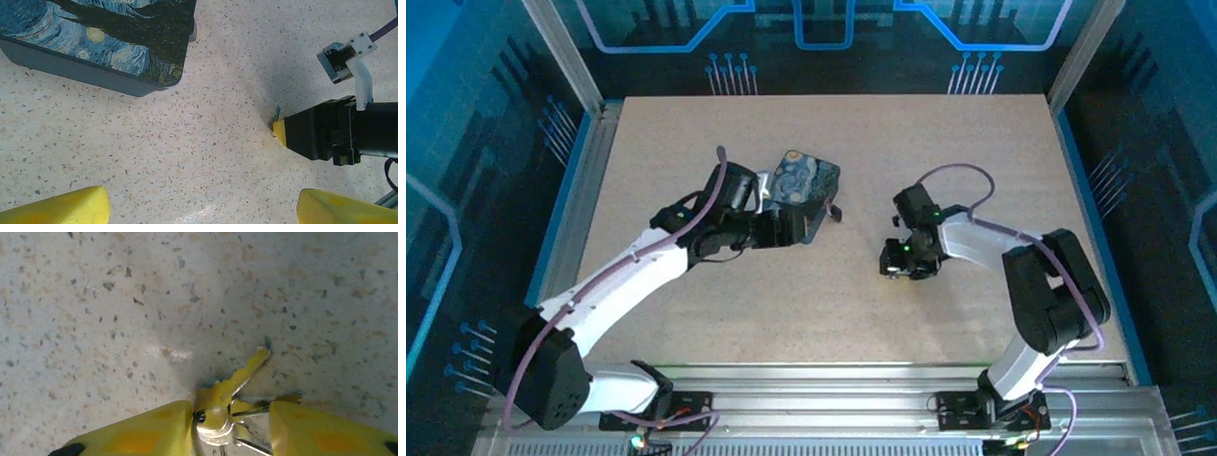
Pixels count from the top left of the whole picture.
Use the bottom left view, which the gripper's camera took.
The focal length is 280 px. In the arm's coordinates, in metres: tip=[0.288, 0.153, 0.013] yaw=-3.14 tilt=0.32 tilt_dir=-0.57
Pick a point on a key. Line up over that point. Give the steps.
Key: at (238, 383)
Spot straight below the gripper: (232, 414)
Gap right in the image ~ 0.001 m
Gap up in the image ~ 0.011 m
Image right, in the arm's axes = (cos(yaw), sin(yaw)) = (cos(-3.14), sin(-3.14)) = (-1.000, -0.002)
Image up, in the arm's axes = (-sin(yaw), cos(yaw)) = (0.002, -1.000)
Move = gap right * image right + gap up * image up = 0.001 * (-1.000, -0.002) + 0.011 * (0.002, -1.000) = (-0.001, -0.011) m
New position = tip + move = (0.288, 0.153) + (-0.001, -0.011) = (0.287, 0.142) m
Length of the move = sqrt((-0.001)**2 + (-0.011)**2) = 0.011 m
Lined up already (within 0.02 m)? 0.011 < 0.02, so yes
